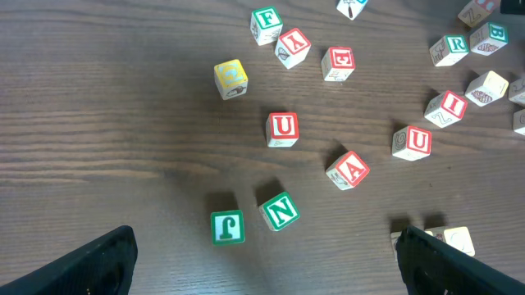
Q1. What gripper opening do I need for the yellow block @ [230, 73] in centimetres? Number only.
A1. 2.9

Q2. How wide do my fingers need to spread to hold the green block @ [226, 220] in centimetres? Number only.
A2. 3.1

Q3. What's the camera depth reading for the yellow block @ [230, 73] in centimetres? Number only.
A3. 29.6

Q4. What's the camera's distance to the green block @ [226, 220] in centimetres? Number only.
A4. 25.3

